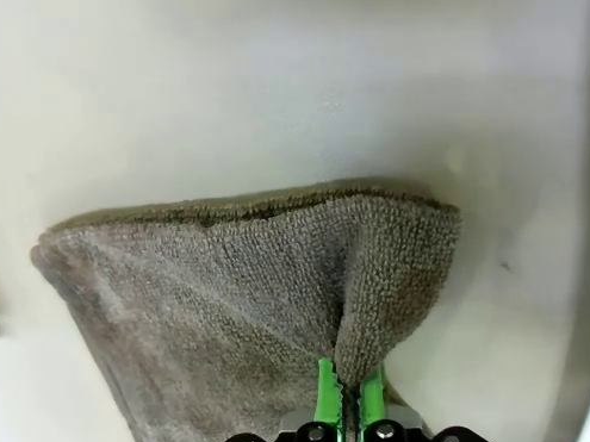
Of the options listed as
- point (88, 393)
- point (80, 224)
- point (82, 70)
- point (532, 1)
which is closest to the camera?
point (532, 1)

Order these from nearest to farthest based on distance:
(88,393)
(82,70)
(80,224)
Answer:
1. (82,70)
2. (80,224)
3. (88,393)

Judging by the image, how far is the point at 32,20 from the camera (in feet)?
0.42

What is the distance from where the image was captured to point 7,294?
0.18 meters

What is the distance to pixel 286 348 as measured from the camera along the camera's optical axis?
148 millimetres

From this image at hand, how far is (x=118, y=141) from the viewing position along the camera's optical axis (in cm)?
14.1

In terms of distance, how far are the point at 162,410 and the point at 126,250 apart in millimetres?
82

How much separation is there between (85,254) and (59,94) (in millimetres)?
62

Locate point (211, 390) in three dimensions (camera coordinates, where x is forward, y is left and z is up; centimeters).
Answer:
(16.7, 3.4, -6.9)

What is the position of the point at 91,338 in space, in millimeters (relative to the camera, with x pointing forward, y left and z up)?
(172, 89, -51)

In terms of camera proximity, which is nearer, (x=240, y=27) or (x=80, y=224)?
(x=240, y=27)

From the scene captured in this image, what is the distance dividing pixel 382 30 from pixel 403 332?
0.297ft

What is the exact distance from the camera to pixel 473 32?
4.21 inches

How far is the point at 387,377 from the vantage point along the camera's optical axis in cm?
15.6

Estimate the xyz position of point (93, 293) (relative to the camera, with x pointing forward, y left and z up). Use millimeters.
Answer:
(162, 82, -29)

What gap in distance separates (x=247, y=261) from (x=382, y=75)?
0.07 m

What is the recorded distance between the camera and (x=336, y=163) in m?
0.13

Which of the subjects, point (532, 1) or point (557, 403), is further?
point (557, 403)

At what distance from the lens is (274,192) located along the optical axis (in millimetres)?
137

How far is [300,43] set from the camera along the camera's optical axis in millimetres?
118

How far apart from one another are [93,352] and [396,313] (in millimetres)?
133

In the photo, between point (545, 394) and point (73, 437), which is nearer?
point (545, 394)

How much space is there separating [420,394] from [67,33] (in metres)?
0.19
